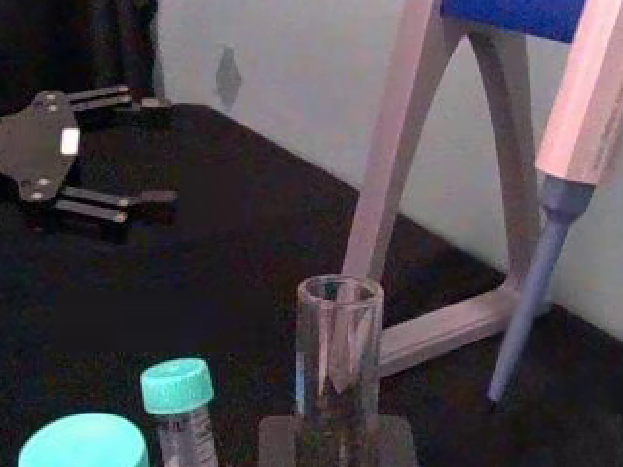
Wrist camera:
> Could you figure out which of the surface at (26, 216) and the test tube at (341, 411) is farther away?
the surface at (26, 216)
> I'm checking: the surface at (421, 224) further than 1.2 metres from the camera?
no
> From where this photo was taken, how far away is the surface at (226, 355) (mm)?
about 464 millimetres
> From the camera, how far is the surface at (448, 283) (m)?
about 0.540 metres
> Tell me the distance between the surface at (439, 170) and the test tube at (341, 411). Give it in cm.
about 46.6 centimetres
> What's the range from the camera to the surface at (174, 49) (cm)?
about 97.1 centimetres
